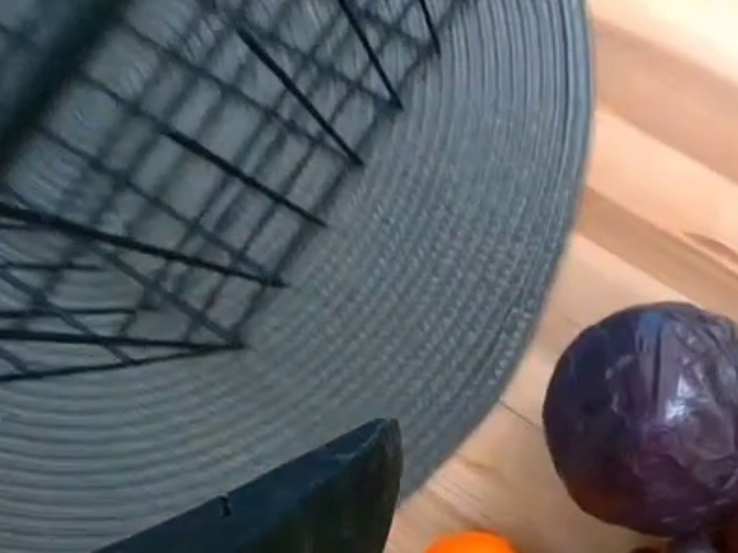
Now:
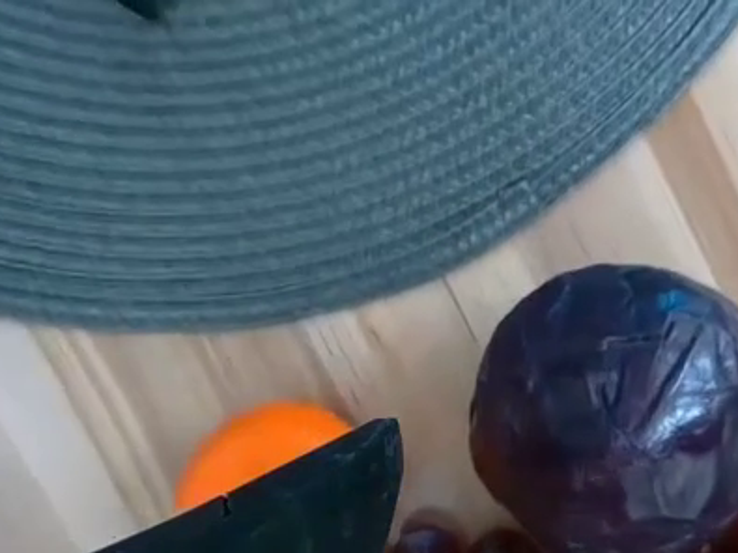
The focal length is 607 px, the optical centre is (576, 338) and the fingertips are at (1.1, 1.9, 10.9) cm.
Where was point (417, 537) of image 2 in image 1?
out of view
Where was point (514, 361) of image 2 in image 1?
[560, 418]
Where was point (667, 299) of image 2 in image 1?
[634, 324]
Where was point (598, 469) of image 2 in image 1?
[645, 454]
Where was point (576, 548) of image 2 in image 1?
[672, 521]
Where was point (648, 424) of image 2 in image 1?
[657, 407]
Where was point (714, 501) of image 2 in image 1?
out of view
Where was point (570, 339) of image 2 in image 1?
[584, 383]
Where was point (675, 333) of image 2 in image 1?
[645, 342]
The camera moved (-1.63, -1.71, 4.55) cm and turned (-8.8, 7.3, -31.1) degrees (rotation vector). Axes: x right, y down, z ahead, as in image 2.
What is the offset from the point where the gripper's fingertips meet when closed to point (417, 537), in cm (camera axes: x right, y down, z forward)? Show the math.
Match in image 1: out of view, so can't triangulate
Depth by eye ≈ 15.1 cm
Right of the camera = (x − centre x) × depth / focal length = (417 − 576) × 15.1 / 607 = -4.0 cm
Down from the camera = (y − centre y) × depth / focal length = (537 − 338) × 15.1 / 607 = 5.0 cm
Offset = (right, down, depth) − fingertips = (-4.0, 5.0, 15.1) − (1.1, 1.9, 10.9) = (-5.1, 3.1, 4.2) cm
Between the fingers? no
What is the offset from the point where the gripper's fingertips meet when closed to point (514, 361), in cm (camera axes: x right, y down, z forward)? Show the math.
Match in image 1: (560, 418)
Lens distortion: small
With the camera's turn undone = (560, 418) rotated by (8.8, -7.3, 31.1) degrees = (471, 289)
Parallax in y = 289 − 361 = -72 px
Pixels from centre = 289 − 338 = -49 px
Depth = (focal length × move down − pixels from centre × move ahead) / parallax = (607 × (-1.71) − (-49) × 4.55) / (-72) = (-1037.97 − (-222.95)) / (-72) = -815.02 / (-72) = 11.3 cm
Right of the camera = (x − centre x) × depth / focal length = (514 − 576) × 11.3 / 607 = -1.2 cm
Down from the camera = (y − centre y) × depth / focal length = (361 − 338) × 11.3 / 607 = 0.4 cm
Offset = (right, down, depth) − fingertips = (-1.2, 0.4, 11.3) − (1.1, 1.9, 10.9) = (-2.3, -1.5, 0.4) cm
Between the fingers? maybe
